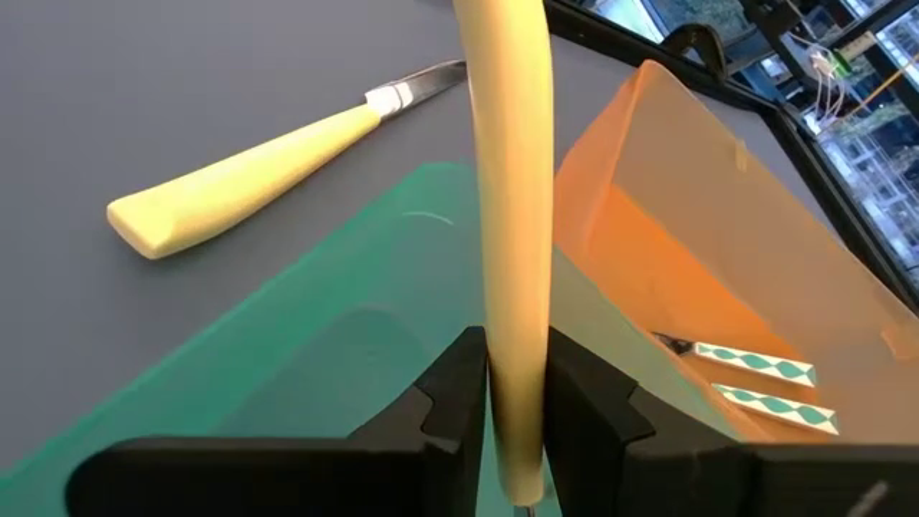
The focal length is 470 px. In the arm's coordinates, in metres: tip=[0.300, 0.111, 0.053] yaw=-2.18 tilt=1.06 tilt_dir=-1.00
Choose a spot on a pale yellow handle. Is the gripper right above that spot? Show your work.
Pale yellow handle: pixel (513, 216)
Where the gripper would land: (384, 412)
Gap right in the image: about -0.022 m, ignoring height (the point only appears right of the landing spot because of the viewpoint)
Gap up in the image: about 0.008 m
Image right, in the arm's axes = (cos(yaw), sin(yaw)) = (cos(-2.18), sin(-2.18)) = (-0.572, -0.820)
Image up, in the arm's axes = (-sin(yaw), cos(yaw)) = (0.820, -0.572)
Move = gap right * image right + gap up * image up = -0.022 * (-0.572, -0.820) + 0.008 * (0.820, -0.572) = (0.019, 0.013) m
New position = tip + move = (0.300, 0.111) + (0.019, 0.013) = (0.319, 0.124) m
Distance to move = sqrt(0.019^2 + 0.013^2) = 0.023 m
Lined up (within 0.02 m)? 0.023 >= 0.02, so no
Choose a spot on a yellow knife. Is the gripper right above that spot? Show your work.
Yellow knife: pixel (259, 158)
Where the gripper would land: (384, 412)
Gap right in the image: about -0.060 m
Gap up in the image: about 0.076 m
Image right, in the arm's axes = (cos(yaw), sin(yaw)) = (cos(-2.18), sin(-2.18)) = (-0.572, -0.820)
Image up, in the arm's axes = (-sin(yaw), cos(yaw)) = (0.820, -0.572)
Move = gap right * image right + gap up * image up = -0.060 * (-0.572, -0.820) + 0.076 * (0.820, -0.572) = (0.097, 0.006) m
New position = tip + move = (0.300, 0.111) + (0.097, 0.006) = (0.397, 0.117) m
Distance to move = sqrt(0.097^2 + 0.006^2) = 0.097 m
Lined up (within 0.02 m)? 0.097 >= 0.02, so no
